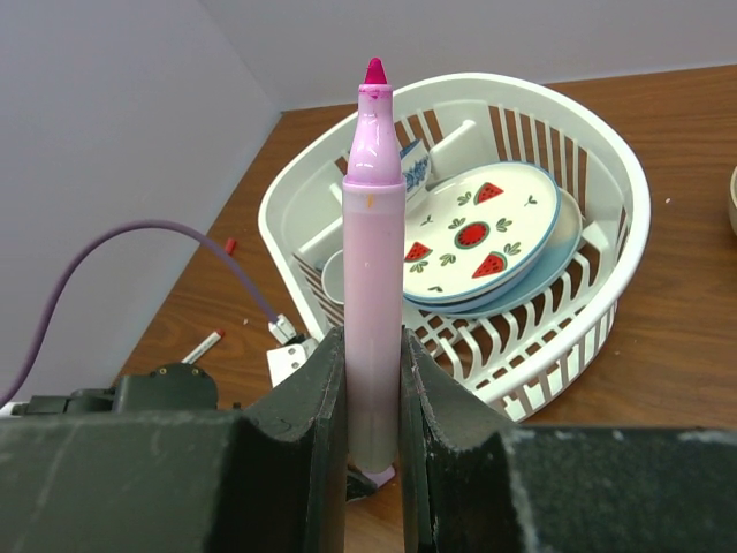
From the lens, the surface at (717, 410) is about 0.39m away.
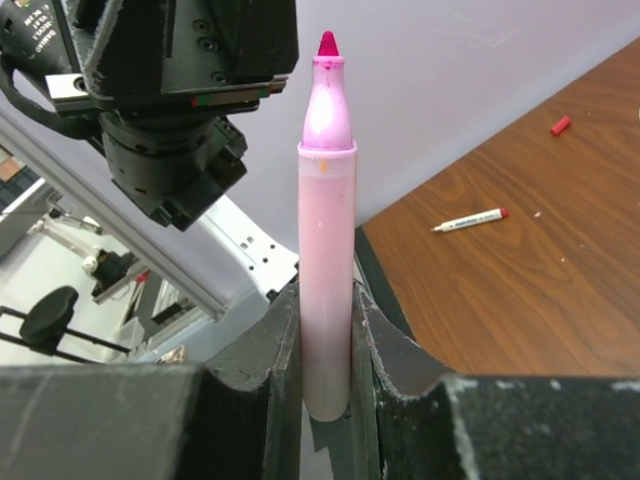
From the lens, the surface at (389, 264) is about 0.65m away.
